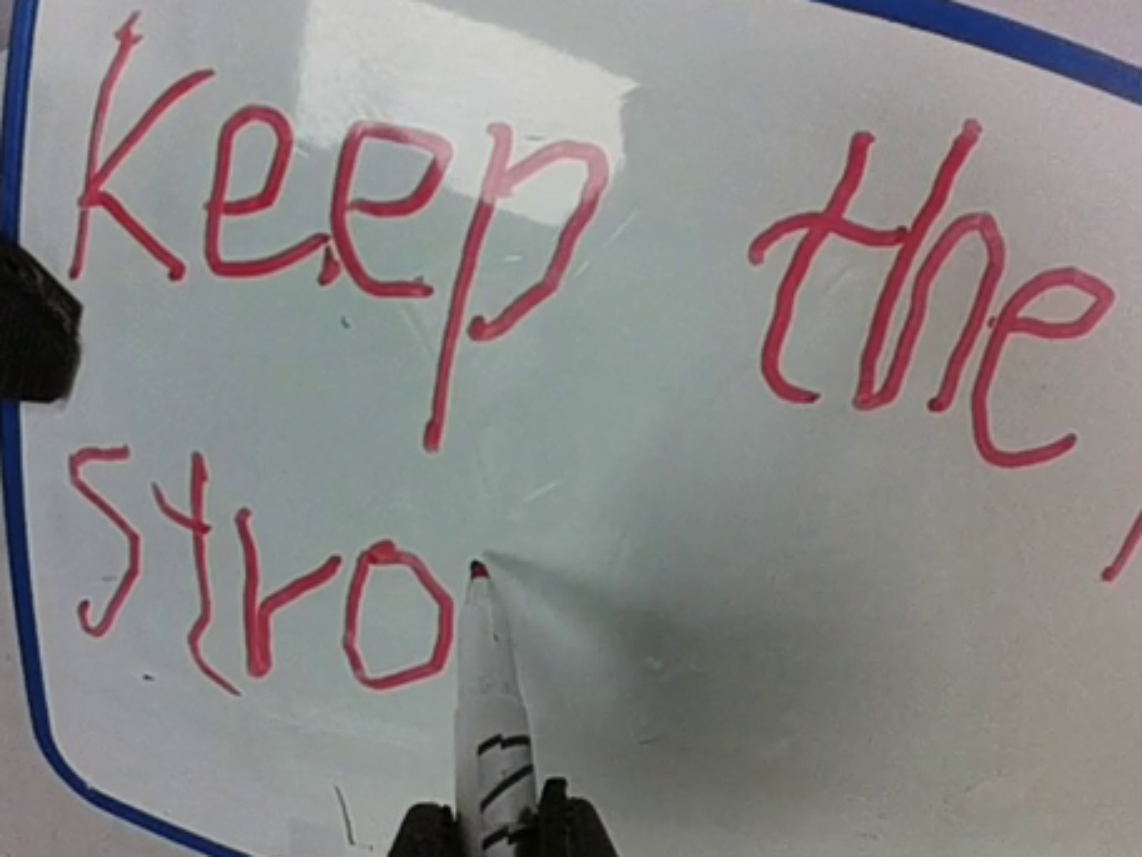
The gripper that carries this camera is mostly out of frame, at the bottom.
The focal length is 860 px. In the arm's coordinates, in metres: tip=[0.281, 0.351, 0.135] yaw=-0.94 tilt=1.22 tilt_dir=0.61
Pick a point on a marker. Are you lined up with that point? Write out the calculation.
Marker: pixel (492, 742)
Where the gripper would land if lowered straight down: (512, 844)
Error right in the picture ≈ -0.002 m
Error up in the picture ≈ 0.014 m
Picture right, in the arm's axes = (cos(yaw), sin(yaw)) = (cos(-0.94), sin(-0.94)) = (0.590, -0.808)
Picture up, in the arm's axes = (-sin(yaw), cos(yaw)) = (0.808, 0.590)
Move = error right * picture right + error up * picture up = -0.002 * (0.590, -0.808) + 0.014 * (0.808, 0.590) = (0.010, 0.010) m
Goal = tip + move = (0.281, 0.351) + (0.010, 0.010) = (0.291, 0.361) m
Length of the move = sqrt(0.010^2 + 0.010^2) = 0.014 m
Lined up (within 0.02 m)? 0.014 < 0.02, so yes
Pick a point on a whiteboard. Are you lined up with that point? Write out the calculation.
Whiteboard: pixel (790, 632)
Where the gripper would land if lowered straight down: (512, 844)
Error right in the picture ≈ 0.050 m
Error up in the picture ≈ 0.041 m
Picture right, in the arm's axes = (cos(yaw), sin(yaw)) = (cos(-0.94), sin(-0.94)) = (0.590, -0.808)
Picture up, in the arm's axes = (-sin(yaw), cos(yaw)) = (0.808, 0.590)
Move = error right * picture right + error up * picture up = 0.050 * (0.590, -0.808) + 0.041 * (0.808, 0.590) = (0.063, -0.016) m
Goal = tip + move = (0.281, 0.351) + (0.063, -0.016) = (0.344, 0.335) m
Length of the move = sqrt(0.063^2 + (-0.016)^2) = 0.065 m
Lined up (within 0.02 m)? 0.065 >= 0.02, so no
